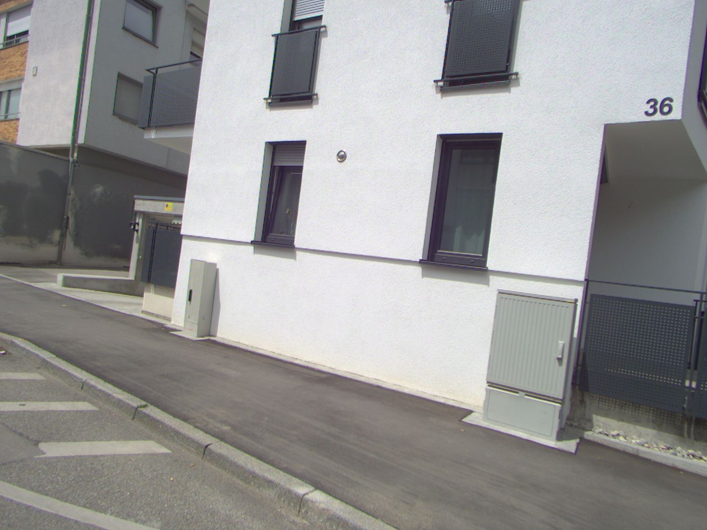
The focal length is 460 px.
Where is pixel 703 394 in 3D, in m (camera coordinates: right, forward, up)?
(3.31, 4.43, -1.18)

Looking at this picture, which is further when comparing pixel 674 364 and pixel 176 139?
pixel 176 139

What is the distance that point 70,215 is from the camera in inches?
578

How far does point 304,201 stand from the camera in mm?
6897

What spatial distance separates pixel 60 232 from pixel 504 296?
47.7 ft

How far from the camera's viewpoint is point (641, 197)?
694cm

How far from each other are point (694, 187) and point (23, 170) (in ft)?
52.9

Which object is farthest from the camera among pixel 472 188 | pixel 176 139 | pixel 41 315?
pixel 176 139

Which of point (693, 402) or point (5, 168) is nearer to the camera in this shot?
point (693, 402)

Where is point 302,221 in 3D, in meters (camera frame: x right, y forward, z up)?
(-0.77, 6.91, 0.63)

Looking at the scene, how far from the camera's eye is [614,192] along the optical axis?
7.14 m

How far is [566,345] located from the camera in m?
4.56

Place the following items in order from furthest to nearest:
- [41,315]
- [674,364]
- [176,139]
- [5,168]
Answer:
[5,168], [176,139], [41,315], [674,364]

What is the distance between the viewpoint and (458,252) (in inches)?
238

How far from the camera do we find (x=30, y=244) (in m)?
13.8

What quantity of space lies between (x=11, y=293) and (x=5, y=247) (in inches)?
192

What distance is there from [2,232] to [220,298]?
966 cm

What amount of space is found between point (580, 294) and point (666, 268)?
2655 millimetres

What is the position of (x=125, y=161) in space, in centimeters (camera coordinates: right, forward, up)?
(-805, 1615, 349)

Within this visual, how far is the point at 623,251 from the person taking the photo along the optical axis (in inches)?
275

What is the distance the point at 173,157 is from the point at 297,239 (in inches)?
488

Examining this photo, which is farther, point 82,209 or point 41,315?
point 82,209

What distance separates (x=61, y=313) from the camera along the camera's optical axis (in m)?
8.12
